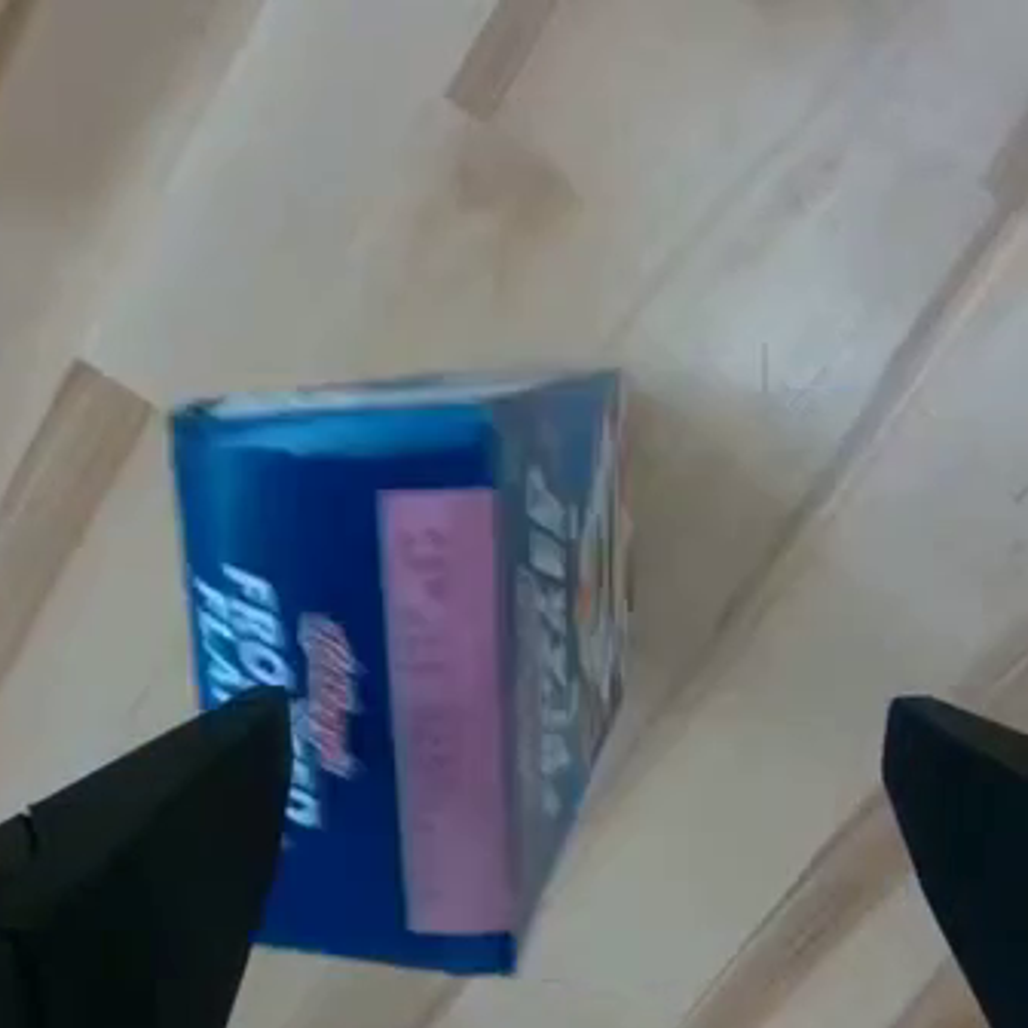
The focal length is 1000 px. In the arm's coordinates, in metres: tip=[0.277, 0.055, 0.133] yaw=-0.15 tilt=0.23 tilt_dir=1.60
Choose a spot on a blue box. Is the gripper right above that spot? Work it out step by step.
Blue box: at (405, 665)
Where the gripper would land: (569, 573)
Error right in the picture ≈ -0.022 m
Error up in the picture ≈ 0.006 m, ignoring height (the point only appears below the landing spot because of the viewpoint)
Picture right, in the arm's axes = (cos(yaw), sin(yaw)) = (cos(-0.15), sin(-0.15)) = (0.989, -0.149)
Picture up, in the arm's axes = (-sin(yaw), cos(yaw)) = (0.149, 0.989)
Move = error right * picture right + error up * picture up = -0.022 * (0.989, -0.149) + 0.006 * (0.149, 0.989) = (-0.021, 0.009) m
Goal = tip + move = (0.277, 0.055) + (-0.021, 0.009) = (0.256, 0.064) m
Length of the move = sqrt((-0.021)^2 + 0.009^2) = 0.023 m
Lined up (within 0.02 m)? 0.023 >= 0.02, so no
